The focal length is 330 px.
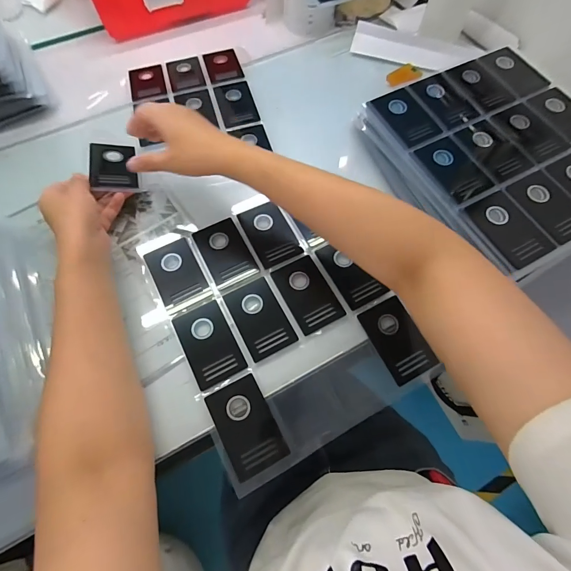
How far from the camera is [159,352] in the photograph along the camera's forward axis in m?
0.373

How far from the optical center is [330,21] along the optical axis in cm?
61.7

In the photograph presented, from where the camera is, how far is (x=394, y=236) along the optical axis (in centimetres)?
28.8

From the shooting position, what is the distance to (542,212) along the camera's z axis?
38.6 cm

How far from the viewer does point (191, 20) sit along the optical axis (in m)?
0.610

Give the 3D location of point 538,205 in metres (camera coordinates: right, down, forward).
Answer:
(0.301, -0.095, 0.389)

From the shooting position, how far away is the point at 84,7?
2.099 feet

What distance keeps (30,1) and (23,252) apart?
0.531 metres

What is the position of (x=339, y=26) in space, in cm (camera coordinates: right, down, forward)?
(10.4, -50.1, 63.2)

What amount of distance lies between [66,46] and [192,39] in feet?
0.690

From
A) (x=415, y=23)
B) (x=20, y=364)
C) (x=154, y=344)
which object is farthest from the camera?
(x=415, y=23)

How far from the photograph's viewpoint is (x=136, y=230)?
1.447 feet

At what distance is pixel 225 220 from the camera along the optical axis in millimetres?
437

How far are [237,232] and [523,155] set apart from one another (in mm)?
380

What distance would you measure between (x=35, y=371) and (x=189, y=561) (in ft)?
2.502

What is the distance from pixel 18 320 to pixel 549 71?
87.2 centimetres

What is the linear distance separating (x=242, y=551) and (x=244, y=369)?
0.939 feet

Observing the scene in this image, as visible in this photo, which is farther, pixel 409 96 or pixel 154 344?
pixel 409 96

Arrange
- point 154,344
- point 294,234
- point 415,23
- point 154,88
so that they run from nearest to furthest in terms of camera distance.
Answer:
1. point 154,344
2. point 294,234
3. point 154,88
4. point 415,23

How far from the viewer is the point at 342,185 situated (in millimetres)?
305

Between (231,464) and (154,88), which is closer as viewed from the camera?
(231,464)

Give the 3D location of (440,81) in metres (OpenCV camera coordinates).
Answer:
(0.222, -0.291, 0.468)

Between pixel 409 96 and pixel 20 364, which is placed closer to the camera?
pixel 20 364
